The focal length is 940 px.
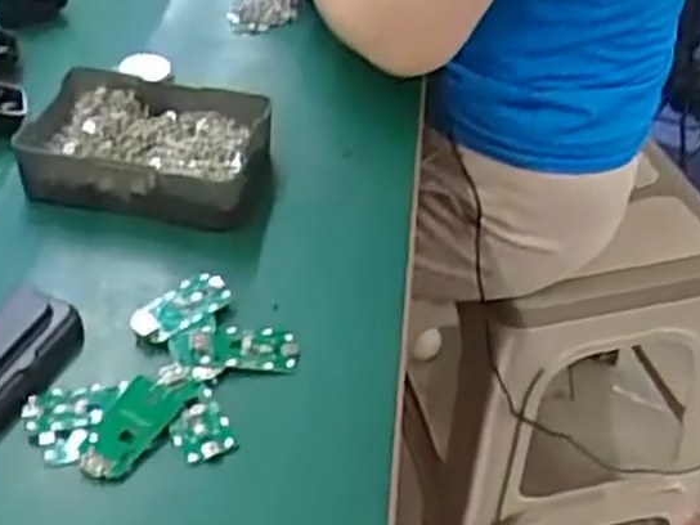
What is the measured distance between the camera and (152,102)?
723mm

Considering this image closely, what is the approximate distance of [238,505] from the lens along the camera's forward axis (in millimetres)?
503

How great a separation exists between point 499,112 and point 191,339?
0.41m

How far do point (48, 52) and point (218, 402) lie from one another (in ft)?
1.67

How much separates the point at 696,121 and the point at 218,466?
1.15 m

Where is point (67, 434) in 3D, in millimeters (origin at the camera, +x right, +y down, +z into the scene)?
(-155, 94, 515)

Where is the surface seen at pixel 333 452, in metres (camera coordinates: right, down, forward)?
(-0.009, 0.108, 0.533)

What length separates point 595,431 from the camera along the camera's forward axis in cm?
151.9

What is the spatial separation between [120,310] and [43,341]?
59 millimetres

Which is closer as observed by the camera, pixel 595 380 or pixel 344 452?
pixel 344 452

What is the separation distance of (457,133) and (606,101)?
0.14 metres

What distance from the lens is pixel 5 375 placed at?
529 mm

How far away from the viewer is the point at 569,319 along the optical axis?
1004mm

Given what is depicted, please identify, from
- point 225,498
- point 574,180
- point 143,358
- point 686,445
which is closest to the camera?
point 225,498

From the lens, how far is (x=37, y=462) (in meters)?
0.50

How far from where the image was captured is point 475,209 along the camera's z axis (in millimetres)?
920

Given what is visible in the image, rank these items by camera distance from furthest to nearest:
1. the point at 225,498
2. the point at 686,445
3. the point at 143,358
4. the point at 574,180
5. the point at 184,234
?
the point at 686,445 → the point at 574,180 → the point at 184,234 → the point at 143,358 → the point at 225,498

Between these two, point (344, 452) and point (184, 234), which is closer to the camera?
point (344, 452)

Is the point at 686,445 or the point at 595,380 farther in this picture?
the point at 595,380

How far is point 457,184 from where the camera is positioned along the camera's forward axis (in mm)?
910

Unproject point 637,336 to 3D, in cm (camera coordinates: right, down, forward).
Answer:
(31.7, 8.2, 104.0)

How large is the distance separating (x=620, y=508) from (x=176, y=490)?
2.826 ft

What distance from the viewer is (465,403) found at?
119.9cm
